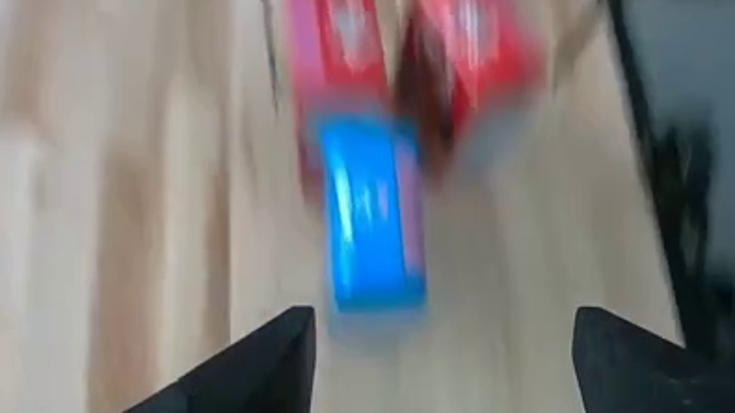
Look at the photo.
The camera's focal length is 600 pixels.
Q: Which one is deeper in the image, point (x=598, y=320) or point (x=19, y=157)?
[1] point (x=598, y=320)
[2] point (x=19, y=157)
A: 2
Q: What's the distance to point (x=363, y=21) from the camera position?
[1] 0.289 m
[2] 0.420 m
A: 1
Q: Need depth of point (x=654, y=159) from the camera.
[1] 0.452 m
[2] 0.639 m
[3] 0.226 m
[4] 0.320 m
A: 1
